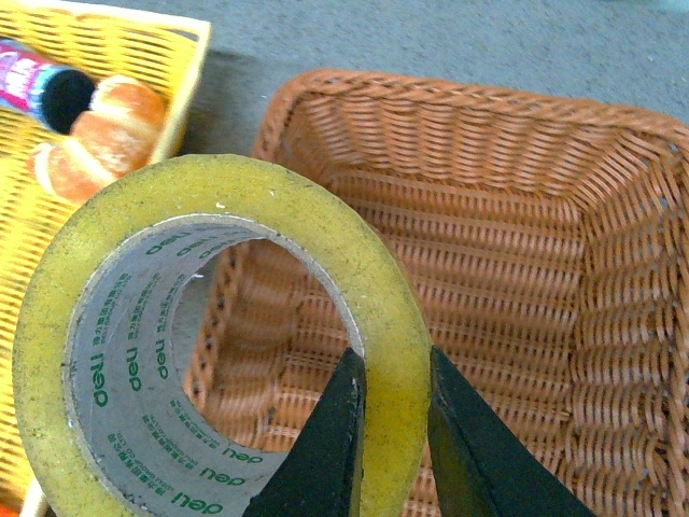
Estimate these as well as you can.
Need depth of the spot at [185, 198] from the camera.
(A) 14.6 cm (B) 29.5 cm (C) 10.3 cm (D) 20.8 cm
C

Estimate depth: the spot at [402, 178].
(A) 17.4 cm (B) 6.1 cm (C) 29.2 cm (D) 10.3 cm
C

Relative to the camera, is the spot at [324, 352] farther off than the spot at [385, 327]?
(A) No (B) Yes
B

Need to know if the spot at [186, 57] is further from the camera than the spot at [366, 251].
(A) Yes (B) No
A

